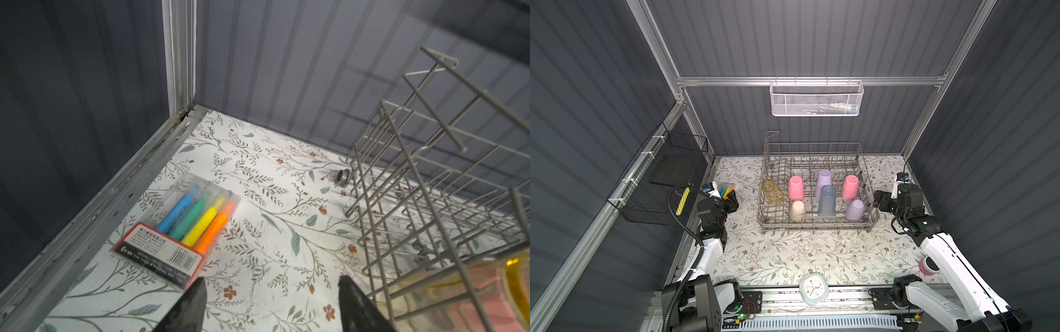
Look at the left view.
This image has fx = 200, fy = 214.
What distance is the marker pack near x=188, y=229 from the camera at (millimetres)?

Close to 263 mm.

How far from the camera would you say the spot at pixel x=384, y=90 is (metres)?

The spot at pixel x=384, y=90 sits about 0.426 m away.

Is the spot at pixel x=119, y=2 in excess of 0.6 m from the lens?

No.

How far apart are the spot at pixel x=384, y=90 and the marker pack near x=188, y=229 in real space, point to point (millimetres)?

Best guess: 448 mm.

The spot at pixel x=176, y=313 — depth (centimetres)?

Close to 7.0 cm.

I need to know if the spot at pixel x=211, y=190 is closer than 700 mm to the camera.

Yes.

